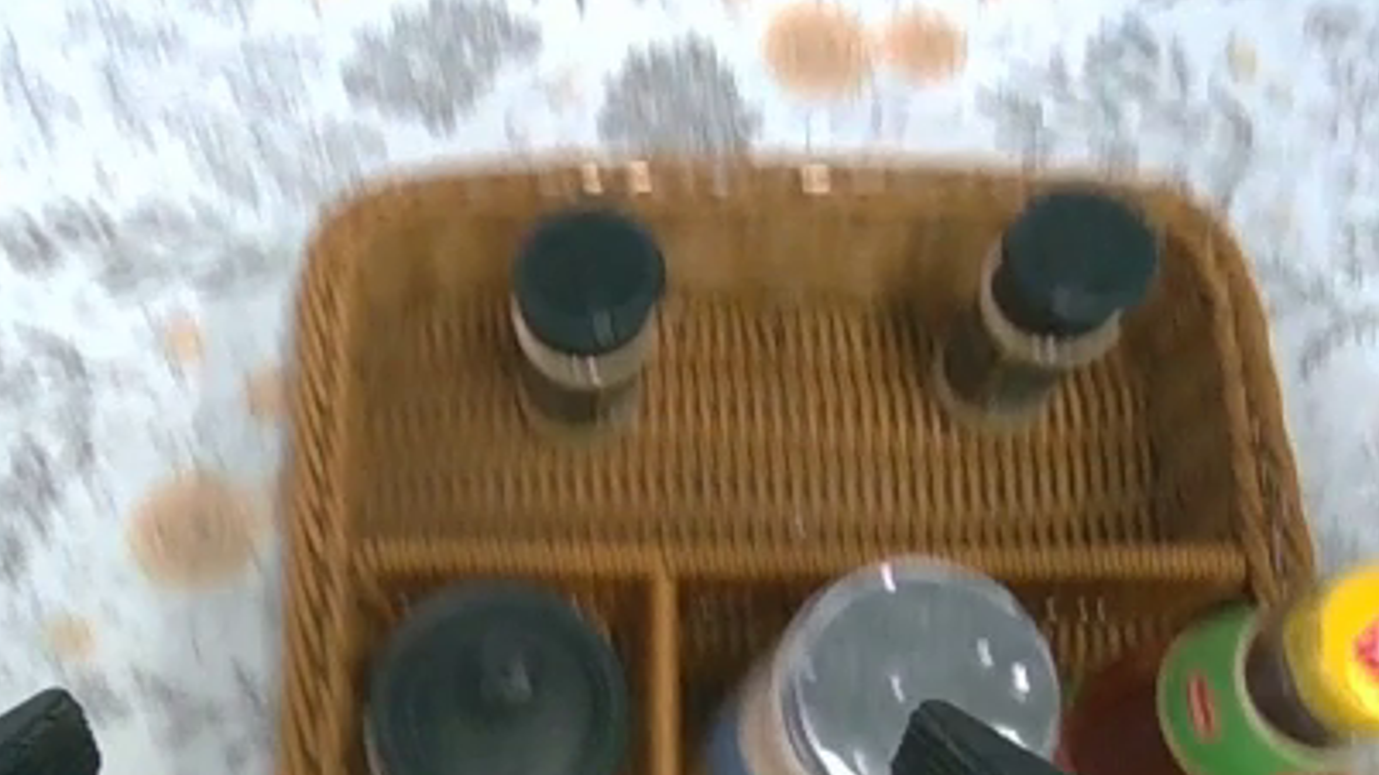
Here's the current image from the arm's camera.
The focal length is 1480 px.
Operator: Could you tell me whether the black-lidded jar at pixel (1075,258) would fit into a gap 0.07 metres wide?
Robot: Yes
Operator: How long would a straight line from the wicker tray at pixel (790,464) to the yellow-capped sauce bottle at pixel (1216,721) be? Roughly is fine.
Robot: 0.19 metres
